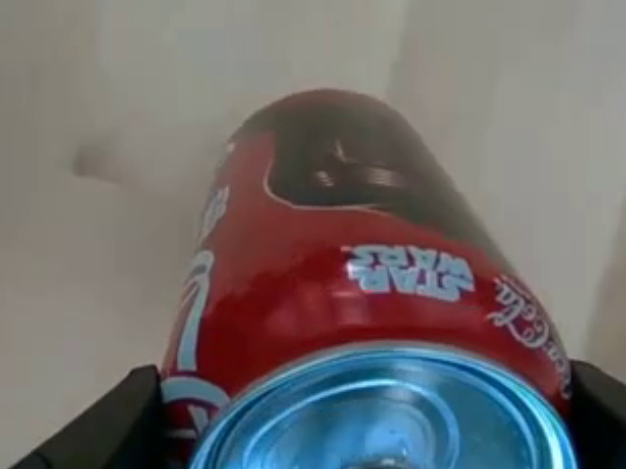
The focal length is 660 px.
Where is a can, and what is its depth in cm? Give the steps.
Location: (366, 376)
Edges: (163, 376), (563, 348)
Size in the image = sqrt((563 - 163)^2 + (376 - 348)^2) = 401 px
Physical size ≈ 5.5 cm
Depth = focal length * physical size / size in the image = 660 * 5.5 / 401 = 9.1 cm
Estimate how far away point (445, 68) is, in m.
0.218
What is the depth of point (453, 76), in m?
0.219
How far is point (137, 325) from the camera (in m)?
0.222
